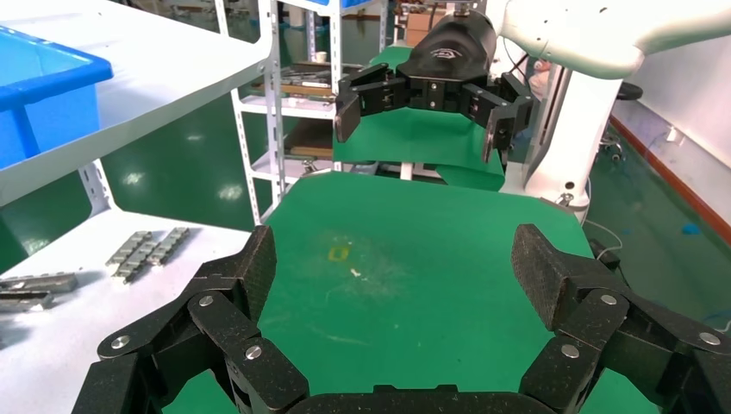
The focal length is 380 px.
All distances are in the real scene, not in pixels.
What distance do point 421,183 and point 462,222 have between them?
16.2 centimetres

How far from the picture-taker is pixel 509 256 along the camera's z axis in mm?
653

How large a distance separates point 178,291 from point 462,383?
1.744ft

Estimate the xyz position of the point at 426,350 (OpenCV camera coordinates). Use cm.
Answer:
(7.8, 18.1, 48.8)

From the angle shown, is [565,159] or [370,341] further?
[565,159]

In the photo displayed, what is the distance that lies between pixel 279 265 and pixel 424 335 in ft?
0.827

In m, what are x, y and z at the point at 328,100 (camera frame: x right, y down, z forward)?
(-0.172, -0.496, 1.674)

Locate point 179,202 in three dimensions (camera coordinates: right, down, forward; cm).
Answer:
(-111.8, -5.6, 223.7)

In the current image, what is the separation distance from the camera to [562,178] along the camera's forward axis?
1859 mm

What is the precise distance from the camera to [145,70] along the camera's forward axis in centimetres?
49.2

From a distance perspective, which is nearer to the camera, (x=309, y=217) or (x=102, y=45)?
(x=102, y=45)

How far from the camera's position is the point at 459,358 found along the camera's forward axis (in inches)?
18.96

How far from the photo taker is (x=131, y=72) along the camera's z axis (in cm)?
48.3

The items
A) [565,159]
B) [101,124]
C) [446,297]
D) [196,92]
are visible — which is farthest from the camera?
[565,159]

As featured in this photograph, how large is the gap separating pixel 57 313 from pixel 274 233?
39.4cm

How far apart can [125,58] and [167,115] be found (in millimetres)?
199

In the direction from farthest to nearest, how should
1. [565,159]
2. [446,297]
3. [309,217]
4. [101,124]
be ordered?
[565,159]
[309,217]
[446,297]
[101,124]

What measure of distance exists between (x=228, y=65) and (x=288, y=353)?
406 mm

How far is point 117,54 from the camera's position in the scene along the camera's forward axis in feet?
1.725

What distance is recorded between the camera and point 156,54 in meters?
0.549

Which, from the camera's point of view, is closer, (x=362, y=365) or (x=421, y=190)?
(x=362, y=365)

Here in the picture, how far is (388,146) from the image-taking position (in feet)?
4.836

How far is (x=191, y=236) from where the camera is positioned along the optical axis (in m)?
0.830
